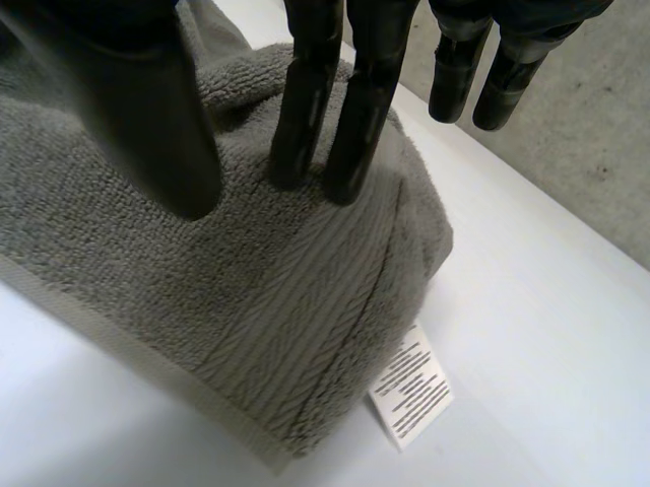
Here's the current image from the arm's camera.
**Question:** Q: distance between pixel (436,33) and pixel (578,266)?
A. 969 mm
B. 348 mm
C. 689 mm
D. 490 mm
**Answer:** D. 490 mm

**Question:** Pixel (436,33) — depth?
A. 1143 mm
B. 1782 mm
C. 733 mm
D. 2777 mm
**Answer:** C. 733 mm

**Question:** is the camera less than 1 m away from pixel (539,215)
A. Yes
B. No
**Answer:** A. Yes

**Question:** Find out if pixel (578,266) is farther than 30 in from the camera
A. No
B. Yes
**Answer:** A. No

